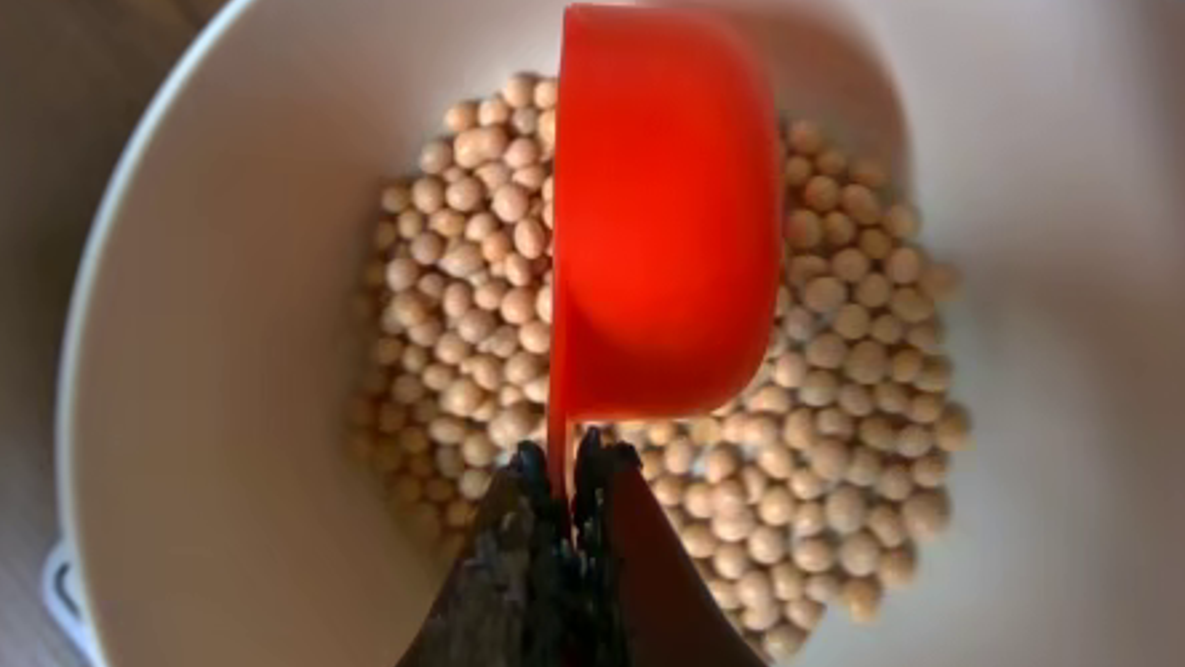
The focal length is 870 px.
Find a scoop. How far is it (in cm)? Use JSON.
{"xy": [665, 110], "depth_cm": 10.5}
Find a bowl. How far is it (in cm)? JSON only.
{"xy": [1164, 564], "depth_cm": 12.3}
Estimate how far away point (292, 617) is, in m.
0.146
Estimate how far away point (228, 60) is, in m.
0.124
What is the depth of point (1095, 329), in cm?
13.8
